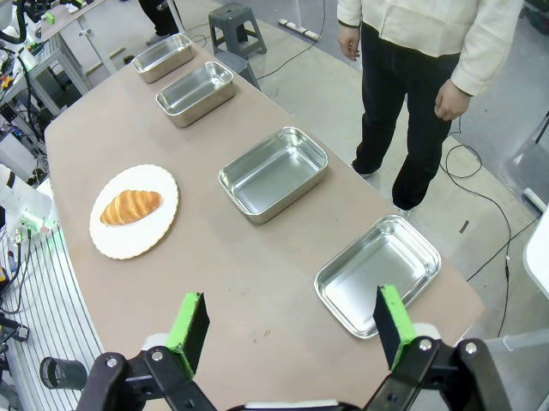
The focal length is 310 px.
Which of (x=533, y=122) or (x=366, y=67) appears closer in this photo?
(x=366, y=67)

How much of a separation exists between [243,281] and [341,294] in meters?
0.168

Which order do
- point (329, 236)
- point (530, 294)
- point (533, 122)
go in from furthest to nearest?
1. point (533, 122)
2. point (530, 294)
3. point (329, 236)

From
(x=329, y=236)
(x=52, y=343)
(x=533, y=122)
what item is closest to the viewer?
(x=329, y=236)

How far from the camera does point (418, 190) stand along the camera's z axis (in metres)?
1.276

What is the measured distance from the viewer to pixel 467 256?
132.3 centimetres

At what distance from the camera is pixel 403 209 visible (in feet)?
4.776

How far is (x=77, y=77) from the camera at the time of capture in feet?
5.769

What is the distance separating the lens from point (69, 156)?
2.453 ft

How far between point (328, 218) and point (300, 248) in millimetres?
74

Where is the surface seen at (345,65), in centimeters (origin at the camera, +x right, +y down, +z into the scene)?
(52.1, -108.8, 208.7)

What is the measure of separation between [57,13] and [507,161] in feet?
10.717

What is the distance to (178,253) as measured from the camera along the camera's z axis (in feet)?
1.836

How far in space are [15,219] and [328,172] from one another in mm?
949

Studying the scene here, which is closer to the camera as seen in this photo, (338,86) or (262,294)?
(262,294)

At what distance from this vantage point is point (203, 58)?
32.97 inches

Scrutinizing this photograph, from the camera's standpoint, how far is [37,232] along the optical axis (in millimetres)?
812

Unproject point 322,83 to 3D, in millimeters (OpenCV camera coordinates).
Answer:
(336, -901, 2030)

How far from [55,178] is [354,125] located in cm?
161.3

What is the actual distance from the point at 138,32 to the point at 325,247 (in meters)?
3.391

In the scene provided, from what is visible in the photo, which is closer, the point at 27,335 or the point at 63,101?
the point at 27,335

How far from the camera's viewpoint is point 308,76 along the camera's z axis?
2.085 meters

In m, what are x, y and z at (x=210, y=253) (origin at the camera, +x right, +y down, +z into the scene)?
(-0.117, 0.075, 0.553)
